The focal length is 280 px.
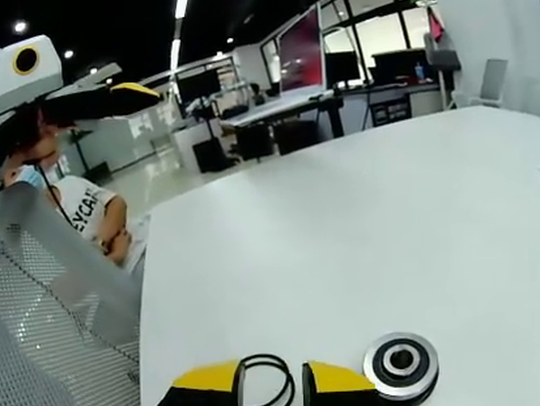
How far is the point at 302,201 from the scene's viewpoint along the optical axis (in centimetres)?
37.5

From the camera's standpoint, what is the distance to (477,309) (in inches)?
5.58

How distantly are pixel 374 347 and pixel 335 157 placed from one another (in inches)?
16.90

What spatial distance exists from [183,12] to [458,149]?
3.77 metres

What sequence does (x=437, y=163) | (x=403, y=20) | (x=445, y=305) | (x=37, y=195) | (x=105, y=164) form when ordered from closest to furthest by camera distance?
(x=445, y=305) → (x=37, y=195) → (x=437, y=163) → (x=403, y=20) → (x=105, y=164)

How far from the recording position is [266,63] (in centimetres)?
509.6

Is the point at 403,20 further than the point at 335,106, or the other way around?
the point at 403,20

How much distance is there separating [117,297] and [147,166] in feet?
15.48

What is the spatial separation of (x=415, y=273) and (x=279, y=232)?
0.16m

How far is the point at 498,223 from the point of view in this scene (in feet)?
0.70

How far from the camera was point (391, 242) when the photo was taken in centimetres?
24.0

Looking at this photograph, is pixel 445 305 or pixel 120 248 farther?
pixel 120 248

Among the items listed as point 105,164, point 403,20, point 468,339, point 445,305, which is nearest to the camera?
point 468,339

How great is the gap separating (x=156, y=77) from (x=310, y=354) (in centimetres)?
581.4

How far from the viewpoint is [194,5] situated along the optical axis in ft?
10.16

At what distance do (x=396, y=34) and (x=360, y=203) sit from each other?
12.552ft

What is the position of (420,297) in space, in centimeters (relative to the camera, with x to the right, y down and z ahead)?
(10.9, 6.7, 17.1)

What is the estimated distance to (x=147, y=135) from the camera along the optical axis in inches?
174.21

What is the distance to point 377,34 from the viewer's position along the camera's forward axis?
3251mm

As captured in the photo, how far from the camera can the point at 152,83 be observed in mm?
4812

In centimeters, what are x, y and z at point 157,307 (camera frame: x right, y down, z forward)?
(-10.9, 9.8, 23.7)

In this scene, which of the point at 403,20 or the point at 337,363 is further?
the point at 403,20

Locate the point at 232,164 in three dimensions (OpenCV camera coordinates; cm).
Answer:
(-53.6, -54.8, 388.4)
